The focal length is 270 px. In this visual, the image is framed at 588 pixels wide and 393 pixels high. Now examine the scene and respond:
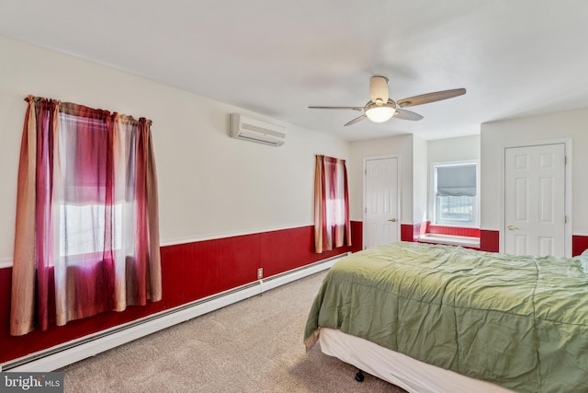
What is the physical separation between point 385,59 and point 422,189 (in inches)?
137

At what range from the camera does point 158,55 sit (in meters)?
2.22

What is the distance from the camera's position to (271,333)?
8.79 feet

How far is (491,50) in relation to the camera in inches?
81.8

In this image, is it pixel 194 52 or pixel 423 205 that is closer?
pixel 194 52

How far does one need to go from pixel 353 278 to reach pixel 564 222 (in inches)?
134

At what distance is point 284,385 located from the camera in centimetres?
195

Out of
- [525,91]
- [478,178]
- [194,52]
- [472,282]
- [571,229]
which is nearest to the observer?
[472,282]

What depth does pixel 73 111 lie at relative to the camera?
2193mm

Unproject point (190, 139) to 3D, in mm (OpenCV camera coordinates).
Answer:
(-1154, -636, 3018)

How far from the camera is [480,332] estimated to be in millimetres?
1537

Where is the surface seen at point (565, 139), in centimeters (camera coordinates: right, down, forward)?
(354, -74, 352)

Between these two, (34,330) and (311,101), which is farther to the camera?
(311,101)

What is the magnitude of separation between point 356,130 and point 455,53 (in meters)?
2.44

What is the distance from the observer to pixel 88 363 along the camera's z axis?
87.2 inches

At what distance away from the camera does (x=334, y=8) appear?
5.35 ft

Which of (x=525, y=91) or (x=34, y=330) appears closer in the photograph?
(x=34, y=330)

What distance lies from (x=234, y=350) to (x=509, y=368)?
198 centimetres

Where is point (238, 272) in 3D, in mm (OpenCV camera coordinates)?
(-720, 988, 3502)

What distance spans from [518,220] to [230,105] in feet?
14.1

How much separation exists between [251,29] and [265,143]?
6.55 feet

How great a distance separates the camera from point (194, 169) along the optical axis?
3045 mm

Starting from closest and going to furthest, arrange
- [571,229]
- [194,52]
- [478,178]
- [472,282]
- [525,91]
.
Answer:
[472,282] < [194,52] < [525,91] < [571,229] < [478,178]
